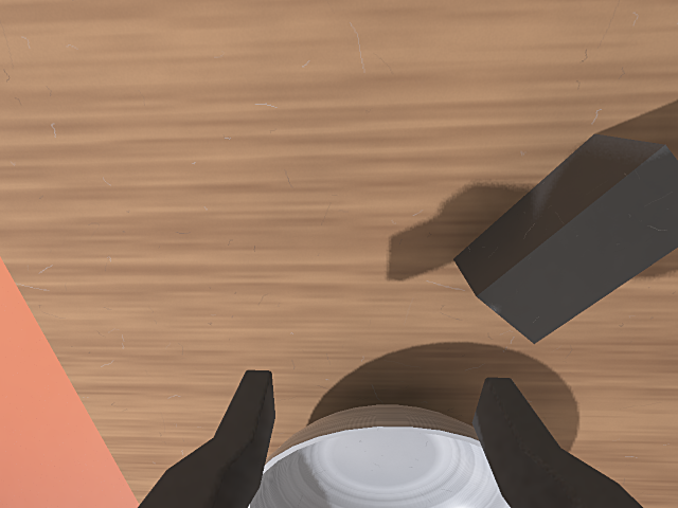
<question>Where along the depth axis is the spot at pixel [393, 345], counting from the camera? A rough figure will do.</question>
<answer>Around 0.17 metres</answer>
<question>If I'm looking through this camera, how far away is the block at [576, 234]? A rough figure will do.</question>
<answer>Around 0.10 metres</answer>
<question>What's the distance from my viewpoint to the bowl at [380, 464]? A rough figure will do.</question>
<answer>Around 0.20 metres</answer>
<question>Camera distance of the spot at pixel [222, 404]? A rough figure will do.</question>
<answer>Around 0.19 metres</answer>
